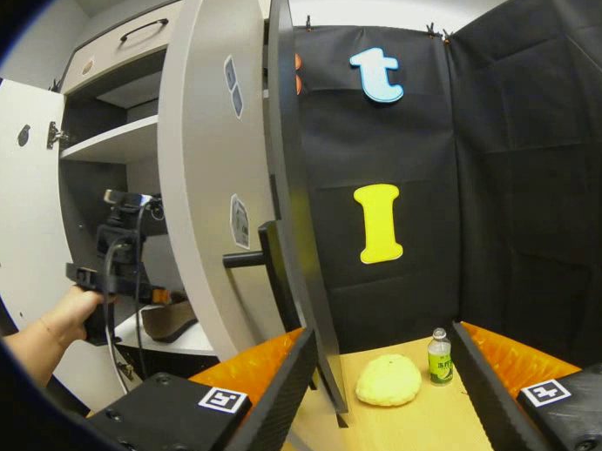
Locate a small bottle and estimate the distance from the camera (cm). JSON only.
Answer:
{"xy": [439, 358], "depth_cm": 55.7}

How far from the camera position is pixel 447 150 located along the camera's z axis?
987 millimetres

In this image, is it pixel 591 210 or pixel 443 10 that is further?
pixel 443 10

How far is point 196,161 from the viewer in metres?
0.149

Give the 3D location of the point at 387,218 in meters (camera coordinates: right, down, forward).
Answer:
(0.327, -0.027, 1.027)

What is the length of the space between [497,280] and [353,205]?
65.0 cm

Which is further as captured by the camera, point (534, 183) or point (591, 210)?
point (534, 183)

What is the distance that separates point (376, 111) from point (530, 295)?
96.5 cm

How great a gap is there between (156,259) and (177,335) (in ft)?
1.046

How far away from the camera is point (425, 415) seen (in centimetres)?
50.7

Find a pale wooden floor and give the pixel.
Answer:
[402,443]

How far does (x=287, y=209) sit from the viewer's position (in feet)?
1.230

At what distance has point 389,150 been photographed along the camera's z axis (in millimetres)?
991

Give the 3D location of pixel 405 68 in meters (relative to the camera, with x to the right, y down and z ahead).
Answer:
(0.400, -0.759, 0.946)

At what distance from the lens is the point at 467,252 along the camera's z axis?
100.1cm

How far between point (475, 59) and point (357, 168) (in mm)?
704

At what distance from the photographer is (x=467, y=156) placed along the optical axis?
0.927 meters

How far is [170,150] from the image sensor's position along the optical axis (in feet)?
0.431
